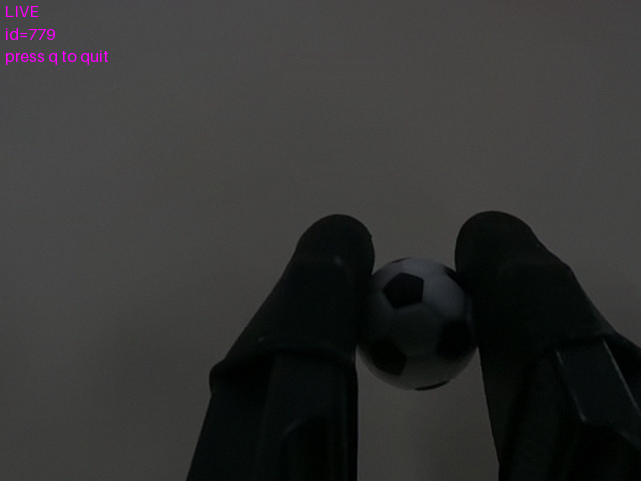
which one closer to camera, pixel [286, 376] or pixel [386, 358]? Pixel [286, 376].
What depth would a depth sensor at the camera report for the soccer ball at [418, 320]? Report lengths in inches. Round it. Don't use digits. Three inches.
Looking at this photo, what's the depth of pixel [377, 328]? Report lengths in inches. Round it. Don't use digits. Three inches.
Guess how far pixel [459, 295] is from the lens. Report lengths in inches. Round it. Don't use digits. Three inches.
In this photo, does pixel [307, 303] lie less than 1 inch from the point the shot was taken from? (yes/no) No.
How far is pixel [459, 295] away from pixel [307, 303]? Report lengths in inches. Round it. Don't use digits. One inch.
